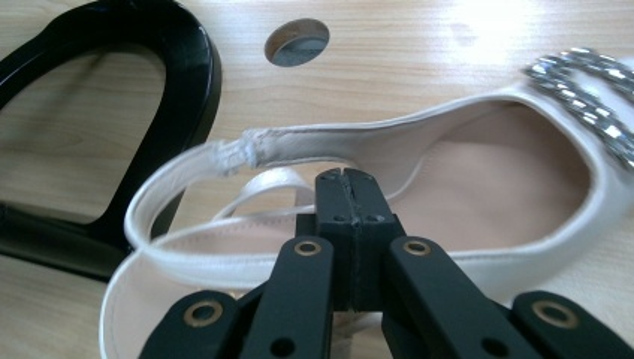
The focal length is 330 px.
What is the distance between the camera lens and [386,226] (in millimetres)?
82

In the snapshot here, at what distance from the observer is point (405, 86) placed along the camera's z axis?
0.198 metres

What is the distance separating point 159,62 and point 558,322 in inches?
11.91

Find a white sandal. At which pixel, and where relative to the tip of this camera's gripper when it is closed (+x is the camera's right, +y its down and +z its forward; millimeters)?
[494, 186], offset (80, -3, 50)

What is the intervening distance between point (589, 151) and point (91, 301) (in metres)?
0.254

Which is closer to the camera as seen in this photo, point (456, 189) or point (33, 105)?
point (456, 189)

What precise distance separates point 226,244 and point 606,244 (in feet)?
0.526

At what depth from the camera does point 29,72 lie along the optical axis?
0.302 meters

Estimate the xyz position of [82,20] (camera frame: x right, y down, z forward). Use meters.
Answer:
(-0.219, -0.150, 0.303)

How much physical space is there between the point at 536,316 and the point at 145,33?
0.329 metres

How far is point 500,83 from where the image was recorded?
183 millimetres

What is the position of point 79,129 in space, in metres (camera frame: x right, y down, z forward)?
(-0.188, -0.040, 0.257)

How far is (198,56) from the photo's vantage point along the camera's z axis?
0.242m

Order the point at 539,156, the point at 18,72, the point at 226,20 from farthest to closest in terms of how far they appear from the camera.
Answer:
the point at 18,72 → the point at 226,20 → the point at 539,156

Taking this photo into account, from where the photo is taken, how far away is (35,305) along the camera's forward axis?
19.1 centimetres

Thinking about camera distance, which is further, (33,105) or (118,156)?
(33,105)

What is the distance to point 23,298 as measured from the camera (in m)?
0.196

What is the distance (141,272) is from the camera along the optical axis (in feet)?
0.515
